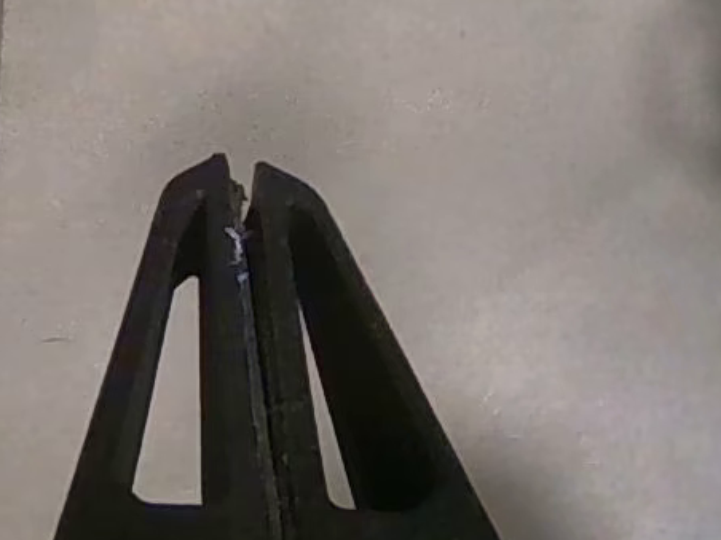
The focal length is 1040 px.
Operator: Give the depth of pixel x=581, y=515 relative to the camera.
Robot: 0.742 m.
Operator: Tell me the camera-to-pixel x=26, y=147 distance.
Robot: 0.720 m.
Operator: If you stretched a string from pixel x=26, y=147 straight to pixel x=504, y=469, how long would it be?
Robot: 0.399 m.
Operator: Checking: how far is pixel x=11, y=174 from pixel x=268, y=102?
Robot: 0.192 m.
